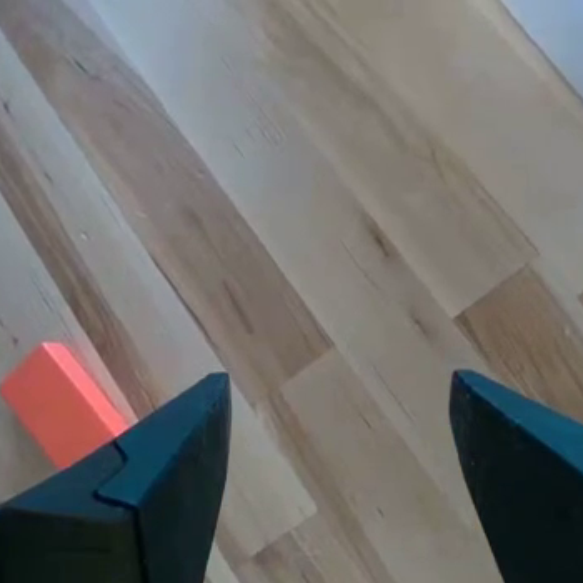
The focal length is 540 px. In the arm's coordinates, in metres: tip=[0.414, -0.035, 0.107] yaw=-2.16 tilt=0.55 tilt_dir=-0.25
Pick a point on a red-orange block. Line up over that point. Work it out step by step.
Red-orange block: at (60, 400)
Where the gripper would land: (378, 389)
Gap right in the image ≈ -0.129 m
Gap up in the image ≈ -0.005 m
Image right, in the arm's axes = (cos(yaw), sin(yaw)) = (cos(-2.16), sin(-2.16)) = (-0.556, -0.831)
Image up, in the arm's axes = (-sin(yaw), cos(yaw)) = (0.831, -0.556)
Move = gap right × image right + gap up × image up = -0.129 × (-0.556, -0.831) + (-0.005) × (0.831, -0.556) = (0.068, 0.110) m
New position = tip + move = (0.414, -0.035) + (0.068, 0.110) = (0.482, 0.075) m
Length of the move = √(0.068² + 0.110²) = 0.129 m
Lined up already (within 0.02 m)? 0.129 ≥ 0.02, so no
